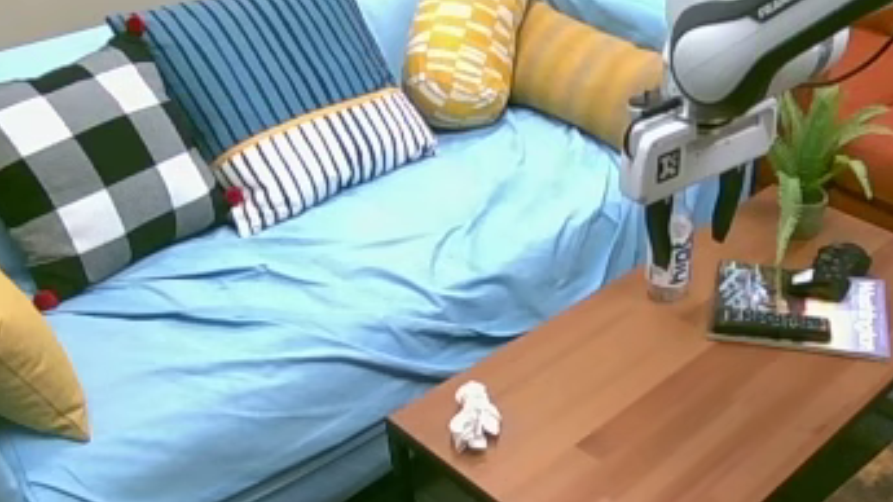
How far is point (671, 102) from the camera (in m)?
1.004
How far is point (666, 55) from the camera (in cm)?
99.6
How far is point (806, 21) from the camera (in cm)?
79.1
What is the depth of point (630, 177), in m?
1.011
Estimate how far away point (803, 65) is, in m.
0.888
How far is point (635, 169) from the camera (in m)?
1.002
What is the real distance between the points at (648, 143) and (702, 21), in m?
0.167
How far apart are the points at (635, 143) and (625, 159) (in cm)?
2.3
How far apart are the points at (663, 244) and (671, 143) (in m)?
0.124
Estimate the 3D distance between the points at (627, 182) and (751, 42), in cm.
23.2
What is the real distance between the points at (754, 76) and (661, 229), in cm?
26.9
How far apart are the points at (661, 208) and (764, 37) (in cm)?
27.2
